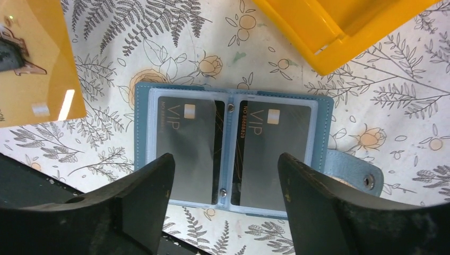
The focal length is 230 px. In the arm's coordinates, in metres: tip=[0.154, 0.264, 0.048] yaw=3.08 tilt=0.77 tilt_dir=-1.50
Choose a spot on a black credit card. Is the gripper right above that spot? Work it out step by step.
Black credit card: pixel (274, 123)
Where the gripper would land: (231, 148)
Error right in the picture ≈ 0.033 m
Error up in the picture ≈ 0.019 m
Picture right, in the arm's axes = (cos(yaw), sin(yaw)) = (cos(3.08), sin(3.08)) = (-0.998, 0.062)
Picture up, in the arm's axes = (-sin(yaw), cos(yaw)) = (-0.062, -0.998)
Move = error right × picture right + error up × picture up = 0.033 × (-0.998, 0.062) + 0.019 × (-0.062, -0.998) = (-0.034, -0.017) m
Target = tip + move = (0.154, 0.264) + (-0.034, -0.017) = (0.120, 0.247) m
Length of the move = √((-0.034)² + (-0.017)²) = 0.038 m
Lined up (within 0.02 m)? 0.038 ≥ 0.02, so no
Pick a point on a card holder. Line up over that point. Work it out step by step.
Card holder: pixel (225, 129)
Where the gripper would land: (231, 148)
Error right in the picture ≈ -0.004 m
Error up in the picture ≈ 0.015 m
Picture right, in the arm's axes = (cos(yaw), sin(yaw)) = (cos(3.08), sin(3.08)) = (-0.998, 0.062)
Picture up, in the arm's axes = (-sin(yaw), cos(yaw)) = (-0.062, -0.998)
Move = error right × picture right + error up × picture up = -0.004 × (-0.998, 0.062) + 0.015 × (-0.062, -0.998) = (0.003, -0.015) m
Target = tip + move = (0.154, 0.264) + (0.003, -0.015) = (0.157, 0.249) m
Length of the move = √(0.003² + (-0.015)²) = 0.015 m
Lined up to begin with (within 0.02 m)? 0.015 < 0.02, so yes
